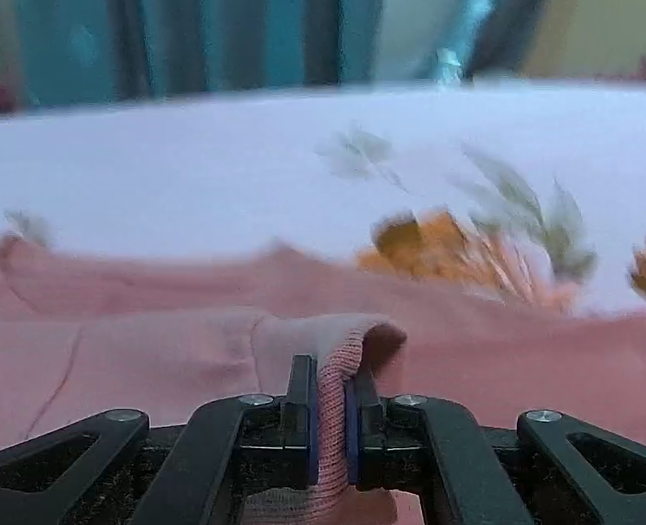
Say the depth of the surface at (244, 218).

approx. 37.1 cm

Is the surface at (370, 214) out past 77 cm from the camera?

no

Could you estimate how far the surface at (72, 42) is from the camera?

approx. 123.6 cm

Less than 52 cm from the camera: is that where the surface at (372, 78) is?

no

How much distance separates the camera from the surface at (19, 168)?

approx. 43.4 cm

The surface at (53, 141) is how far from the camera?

approx. 46.5 cm

